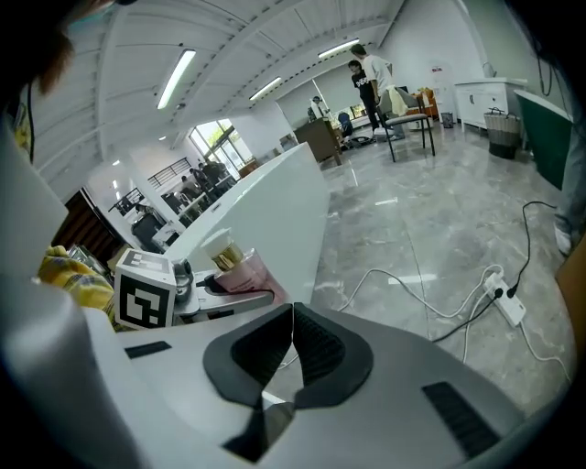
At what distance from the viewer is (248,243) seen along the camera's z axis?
0.39 metres

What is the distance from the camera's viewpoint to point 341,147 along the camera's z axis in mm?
2413

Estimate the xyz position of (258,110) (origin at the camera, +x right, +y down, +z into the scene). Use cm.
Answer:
(-139.5, -497.3, 423.8)

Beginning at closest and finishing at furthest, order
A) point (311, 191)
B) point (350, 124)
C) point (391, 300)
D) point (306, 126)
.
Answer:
point (391, 300), point (311, 191), point (306, 126), point (350, 124)

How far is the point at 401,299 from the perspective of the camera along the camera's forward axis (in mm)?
437

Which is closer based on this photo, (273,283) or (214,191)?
(273,283)

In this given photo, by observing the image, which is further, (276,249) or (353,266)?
(353,266)

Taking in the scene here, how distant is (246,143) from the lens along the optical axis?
5.29 meters

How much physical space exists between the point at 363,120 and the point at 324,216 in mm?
5501

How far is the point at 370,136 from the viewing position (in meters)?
2.65

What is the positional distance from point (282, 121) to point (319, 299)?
20.019ft

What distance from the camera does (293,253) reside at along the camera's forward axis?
0.59 metres

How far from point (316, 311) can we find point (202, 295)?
0.448ft

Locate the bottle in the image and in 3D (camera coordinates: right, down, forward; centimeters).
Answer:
(240, 271), at (-6.7, 4.4, 16.4)

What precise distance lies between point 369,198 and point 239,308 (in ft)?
3.73

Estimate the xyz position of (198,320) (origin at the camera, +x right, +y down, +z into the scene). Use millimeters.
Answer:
(-106, 92, 121)

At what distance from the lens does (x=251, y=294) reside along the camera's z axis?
164 mm

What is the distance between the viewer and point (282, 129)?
4.64 meters
